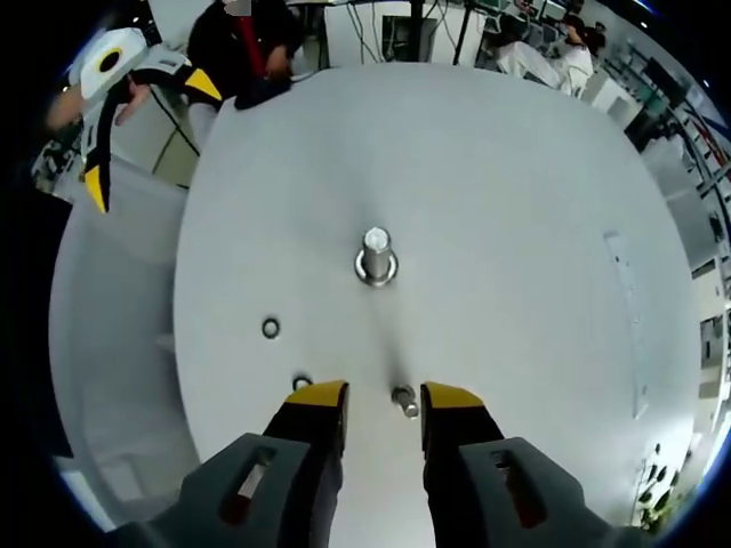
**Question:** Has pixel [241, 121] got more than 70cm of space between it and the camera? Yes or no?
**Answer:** No

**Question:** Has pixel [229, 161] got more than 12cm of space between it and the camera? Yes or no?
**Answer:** Yes

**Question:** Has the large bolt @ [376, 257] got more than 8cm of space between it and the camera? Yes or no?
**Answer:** Yes

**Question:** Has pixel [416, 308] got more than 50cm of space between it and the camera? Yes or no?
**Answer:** No

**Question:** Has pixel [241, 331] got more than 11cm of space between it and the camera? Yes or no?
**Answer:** Yes

